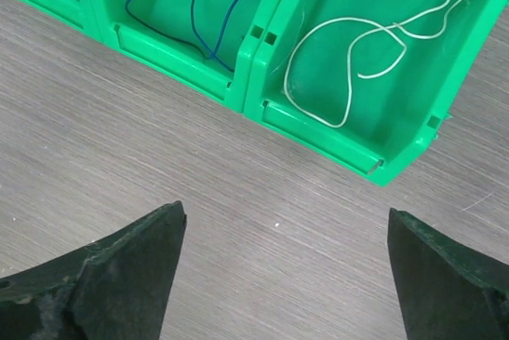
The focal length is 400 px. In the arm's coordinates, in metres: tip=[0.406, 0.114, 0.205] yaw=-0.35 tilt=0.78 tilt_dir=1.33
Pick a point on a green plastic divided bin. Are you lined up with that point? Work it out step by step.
Green plastic divided bin: at (117, 21)
Going straight down, the gripper lands at: (311, 165)
Error right in the image ≈ -0.140 m
Error up in the image ≈ 0.107 m
Image right, in the arm's axes = (cos(yaw), sin(yaw)) = (cos(-0.35), sin(-0.35)) = (0.939, -0.343)
Image up, in the arm's axes = (-sin(yaw), cos(yaw)) = (0.343, 0.939)
Move = error right × image right + error up × image up = -0.140 × (0.939, -0.343) + 0.107 × (0.343, 0.939) = (-0.095, 0.148) m
Target = tip + move = (0.406, 0.114) + (-0.095, 0.148) = (0.311, 0.262) m
Distance to move = √((-0.095)² + 0.148²) = 0.176 m
Lined up (within 0.02 m)? 0.176 ≥ 0.02, so no
